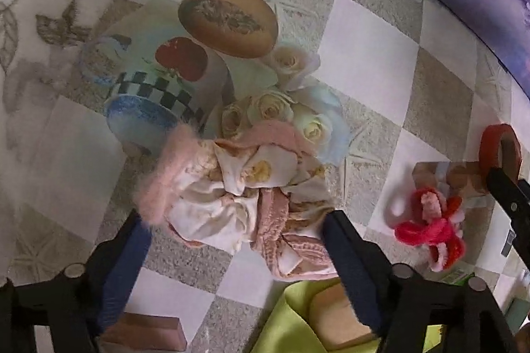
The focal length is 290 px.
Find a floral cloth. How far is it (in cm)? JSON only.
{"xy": [255, 188], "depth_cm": 10.9}
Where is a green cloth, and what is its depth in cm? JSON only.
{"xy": [287, 351], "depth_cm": 11.8}
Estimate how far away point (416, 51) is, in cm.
15.3
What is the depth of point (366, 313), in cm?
6.5
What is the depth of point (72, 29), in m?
0.13
